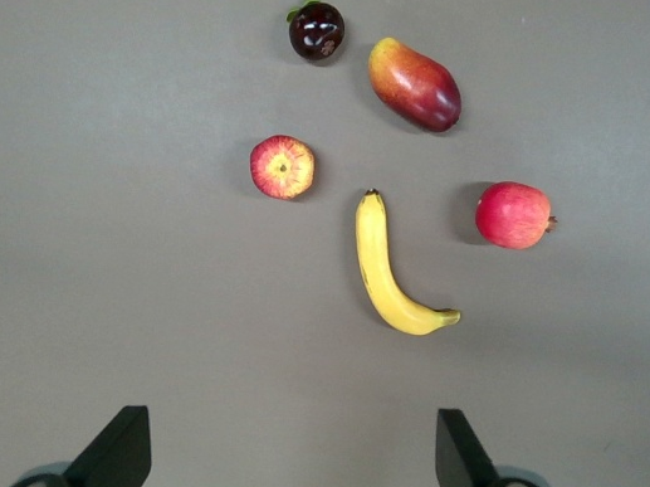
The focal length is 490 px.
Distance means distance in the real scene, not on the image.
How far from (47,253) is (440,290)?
50.1 centimetres

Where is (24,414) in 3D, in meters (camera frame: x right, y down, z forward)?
(-0.408, 0.232, 0.651)

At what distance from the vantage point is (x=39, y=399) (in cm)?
64.7

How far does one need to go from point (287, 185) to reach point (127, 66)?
0.25m

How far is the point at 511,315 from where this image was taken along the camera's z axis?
607 mm

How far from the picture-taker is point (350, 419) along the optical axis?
0.64m

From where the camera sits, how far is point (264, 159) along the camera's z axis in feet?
1.74

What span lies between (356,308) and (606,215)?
0.32 m

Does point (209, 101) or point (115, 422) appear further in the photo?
point (209, 101)

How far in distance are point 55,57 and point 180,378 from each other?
0.42 metres

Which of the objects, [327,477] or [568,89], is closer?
[568,89]

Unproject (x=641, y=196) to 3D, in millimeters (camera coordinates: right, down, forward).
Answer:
(379, -56, 580)

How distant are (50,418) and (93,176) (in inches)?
13.15

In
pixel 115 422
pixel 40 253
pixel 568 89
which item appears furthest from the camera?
pixel 40 253

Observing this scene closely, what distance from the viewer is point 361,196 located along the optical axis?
595 mm

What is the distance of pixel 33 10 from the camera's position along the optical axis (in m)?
0.57

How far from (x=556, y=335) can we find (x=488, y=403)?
0.12 m

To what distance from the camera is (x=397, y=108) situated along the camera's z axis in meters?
0.54

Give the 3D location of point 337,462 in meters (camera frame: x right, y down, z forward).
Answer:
(0.017, 0.292, 0.644)

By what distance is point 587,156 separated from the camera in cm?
57.6

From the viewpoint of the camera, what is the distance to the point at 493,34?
0.56m

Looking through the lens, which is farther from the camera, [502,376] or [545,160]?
[502,376]

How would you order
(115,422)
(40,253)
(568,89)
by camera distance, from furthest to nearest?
(40,253), (568,89), (115,422)
